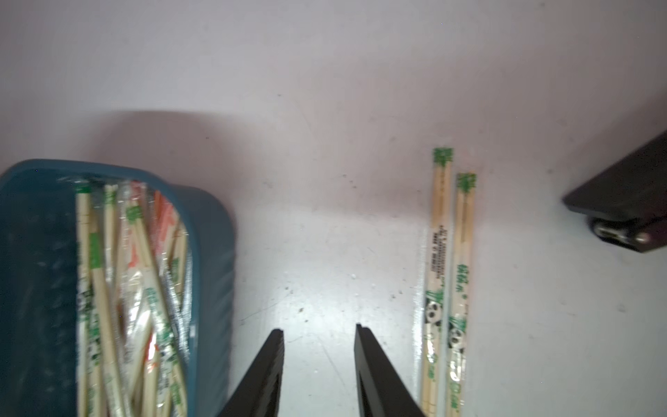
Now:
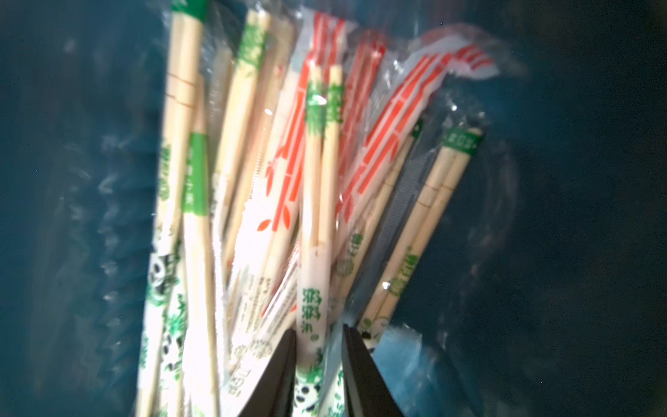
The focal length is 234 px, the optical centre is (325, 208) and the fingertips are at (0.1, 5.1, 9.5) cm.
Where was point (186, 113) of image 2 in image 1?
[86, 226]
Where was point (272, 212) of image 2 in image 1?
[130, 258]
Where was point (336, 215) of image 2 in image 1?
[154, 254]
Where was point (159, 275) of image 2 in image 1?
[82, 303]
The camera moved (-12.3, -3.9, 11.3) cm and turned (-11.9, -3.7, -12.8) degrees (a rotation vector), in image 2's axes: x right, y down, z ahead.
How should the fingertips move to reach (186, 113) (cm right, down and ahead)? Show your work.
Same point in image 1: (86, 226)
Lens distortion: small
With the camera's turn undone = (86, 226) rotated by (11.9, 3.7, 12.8) degrees = (116, 128)
Parallax in x = 116 - 186 = -70 px
Pixels from centre = 116 - 325 = -209 px
Depth = (focal length · move right - pixels from centre · move ahead) / parallax = (234 · (-12.3) - (-209) · 11.3) / (-70) = (-2878.2 - (-2361.7)) / (-70) = -516.5 / (-70) = 7.4 cm
Right of the camera ≈ -4.4 cm
Down from the camera ≈ -2.8 cm
Offset = (right, down, depth) - fingertips = (-4.4, -2.8, 7.4) - (0.1, 5.1, 9.5) = (-4.5, -7.9, -2.1) cm
Would closing now pinch that exact spot? no
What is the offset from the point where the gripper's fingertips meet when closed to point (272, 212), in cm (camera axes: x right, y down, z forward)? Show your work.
Same point in image 1: (130, 258)
Lens distortion: small
With the camera's turn undone = (130, 258) rotated by (11.9, 3.7, 12.8) degrees = (154, 168)
Parallax in x = 154 - 272 = -118 px
Pixels from centre = 154 - 325 = -171 px
Depth = (focal length · move right - pixels from centre · move ahead) / parallax = (234 · (-12.3) - (-171) · 11.3) / (-118) = (-2878.2 - (-1932.3)) / (-118) = -945.9 / (-118) = 8.0 cm
Right of the camera = (x - centre x) · depth / focal length = (272 - 325) · 8.0 / 234 = -1.8 cm
Down from the camera = (y - centre y) · depth / focal length = (212 - 208) · 8.0 / 234 = 0.1 cm
Offset = (right, down, depth) - fingertips = (-1.8, 0.1, 8.0) - (0.1, 5.1, 9.5) = (-1.9, -5.0, -1.5) cm
Would closing now pinch that exact spot? no
